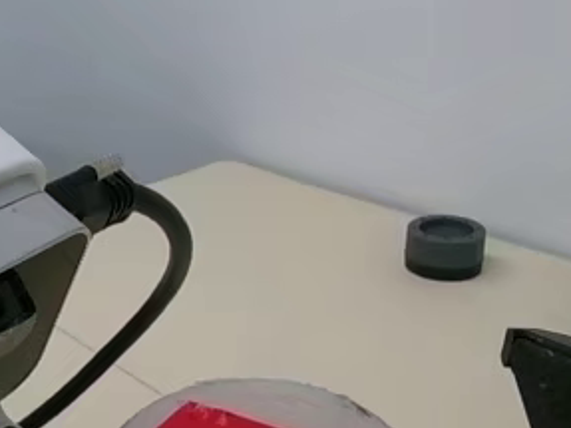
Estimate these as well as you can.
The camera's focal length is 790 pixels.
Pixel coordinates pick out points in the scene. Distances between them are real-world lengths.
How far is point <2, 150> located from point <510, 307>? Point <510, 307> lies at a distance from point <2, 150> of about 0.564 metres.
Let me know the depth of point <510, 307>. From the viewpoint of this photo, point <510, 307> is 0.641 metres away.
Tell me the distance from the viewpoint to point <114, 208>. From the look of it, point <114, 208> is 0.159 metres from the camera.
depth of point <40, 285> The depth at point <40, 285> is 0.129 metres.
